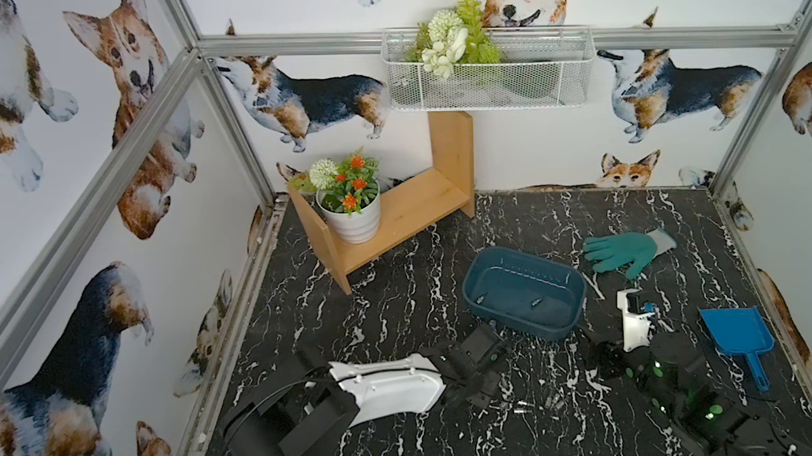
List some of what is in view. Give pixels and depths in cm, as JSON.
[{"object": "teal plastic storage box", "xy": [527, 293], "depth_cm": 105.3}, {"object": "wooden shelf", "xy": [411, 207], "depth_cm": 113.8}, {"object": "green work glove", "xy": [608, 253], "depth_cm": 109.8}, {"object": "blue plastic dustpan", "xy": [736, 331], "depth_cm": 97.8}, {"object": "white pot with flowers", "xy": [348, 193], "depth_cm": 94.1}]
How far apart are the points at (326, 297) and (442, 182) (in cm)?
38.7
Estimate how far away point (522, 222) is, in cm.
118.6
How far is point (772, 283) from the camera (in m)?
1.085
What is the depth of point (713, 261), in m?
1.102
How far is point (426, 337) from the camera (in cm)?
98.0
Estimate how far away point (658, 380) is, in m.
0.652
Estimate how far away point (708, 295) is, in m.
1.040
